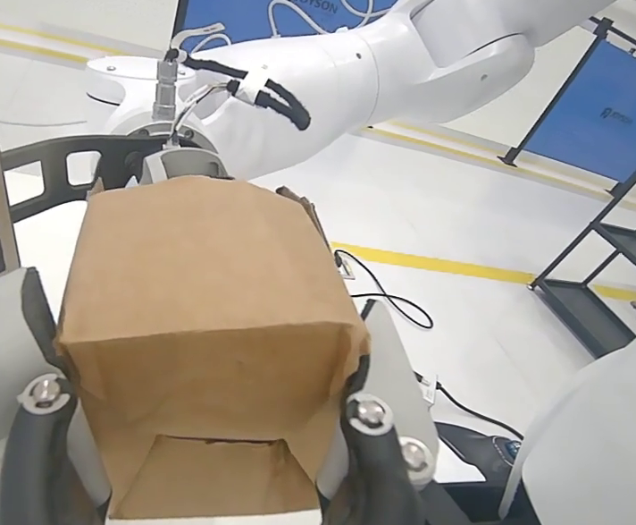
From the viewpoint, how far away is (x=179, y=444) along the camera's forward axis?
0.101 meters

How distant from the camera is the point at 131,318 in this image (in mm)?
88

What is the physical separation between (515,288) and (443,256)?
369 millimetres

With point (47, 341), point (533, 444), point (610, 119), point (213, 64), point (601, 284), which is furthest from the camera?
point (610, 119)

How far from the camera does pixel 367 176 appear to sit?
2651 mm

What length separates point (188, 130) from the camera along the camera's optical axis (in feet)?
0.754

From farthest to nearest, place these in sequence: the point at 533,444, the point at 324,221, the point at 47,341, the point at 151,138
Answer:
the point at 324,221 > the point at 533,444 > the point at 151,138 > the point at 47,341

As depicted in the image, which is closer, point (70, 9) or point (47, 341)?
point (47, 341)

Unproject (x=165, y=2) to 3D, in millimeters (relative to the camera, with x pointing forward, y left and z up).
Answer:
(2501, 881, 1550)

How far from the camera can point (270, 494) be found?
0.113 metres

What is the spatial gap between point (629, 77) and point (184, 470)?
4575 millimetres

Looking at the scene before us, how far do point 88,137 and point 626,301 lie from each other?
3173mm

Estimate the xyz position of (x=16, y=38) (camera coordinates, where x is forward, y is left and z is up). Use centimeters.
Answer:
(227.9, 175.5, 136.8)

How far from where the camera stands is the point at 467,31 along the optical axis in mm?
378

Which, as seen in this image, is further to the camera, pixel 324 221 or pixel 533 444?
pixel 324 221

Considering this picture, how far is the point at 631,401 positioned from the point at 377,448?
36.5 cm

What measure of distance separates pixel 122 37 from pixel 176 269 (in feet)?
9.983

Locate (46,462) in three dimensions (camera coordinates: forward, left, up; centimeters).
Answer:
(6.4, 4.7, -3.5)

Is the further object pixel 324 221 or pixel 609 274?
pixel 609 274

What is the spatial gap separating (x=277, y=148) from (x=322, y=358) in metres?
0.232

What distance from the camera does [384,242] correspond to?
2.130 metres

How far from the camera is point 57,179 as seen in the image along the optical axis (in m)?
0.193

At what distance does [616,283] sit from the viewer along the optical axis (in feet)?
9.620
